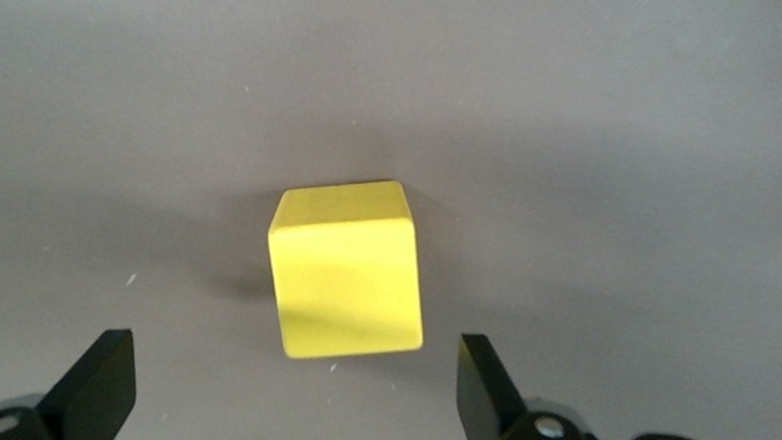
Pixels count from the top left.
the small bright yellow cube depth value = 19 cm.
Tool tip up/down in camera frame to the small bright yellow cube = Up.
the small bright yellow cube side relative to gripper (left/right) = Right.
